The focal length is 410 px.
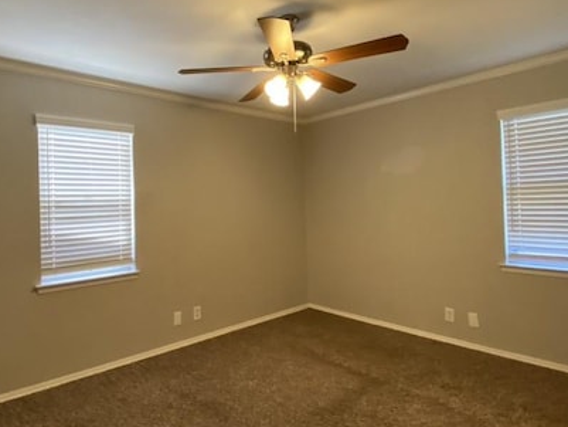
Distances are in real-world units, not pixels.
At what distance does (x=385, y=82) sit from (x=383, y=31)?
3.87 feet

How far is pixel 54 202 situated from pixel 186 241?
4.15ft

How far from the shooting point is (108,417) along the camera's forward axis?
101 inches

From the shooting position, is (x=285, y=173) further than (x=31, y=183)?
Yes

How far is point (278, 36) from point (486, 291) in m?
2.90

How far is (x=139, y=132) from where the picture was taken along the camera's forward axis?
3.50 meters

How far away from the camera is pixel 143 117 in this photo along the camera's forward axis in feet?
11.6

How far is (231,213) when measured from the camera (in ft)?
14.1

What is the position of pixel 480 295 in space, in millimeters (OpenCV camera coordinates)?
(1688, 708, 3806)

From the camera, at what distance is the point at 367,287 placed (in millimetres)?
4585

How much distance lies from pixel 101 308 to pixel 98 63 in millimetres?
1952

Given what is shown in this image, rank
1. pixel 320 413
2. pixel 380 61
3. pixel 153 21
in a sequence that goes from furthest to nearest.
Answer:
1. pixel 380 61
2. pixel 320 413
3. pixel 153 21

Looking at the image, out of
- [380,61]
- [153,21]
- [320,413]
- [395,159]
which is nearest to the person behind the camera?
[153,21]

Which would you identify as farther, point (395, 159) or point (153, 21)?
point (395, 159)

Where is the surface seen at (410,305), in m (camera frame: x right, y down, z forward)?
(1.22, 0.91, 4.26)

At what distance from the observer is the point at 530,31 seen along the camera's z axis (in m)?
2.83

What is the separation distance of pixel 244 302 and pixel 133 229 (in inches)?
60.7

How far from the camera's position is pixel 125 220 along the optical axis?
136 inches

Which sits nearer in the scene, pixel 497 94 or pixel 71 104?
pixel 71 104

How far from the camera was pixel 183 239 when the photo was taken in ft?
12.7

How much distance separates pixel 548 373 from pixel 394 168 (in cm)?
210

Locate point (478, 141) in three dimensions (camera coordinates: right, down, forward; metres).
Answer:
(1.66, -0.64, 3.75)

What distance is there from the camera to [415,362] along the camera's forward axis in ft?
11.6
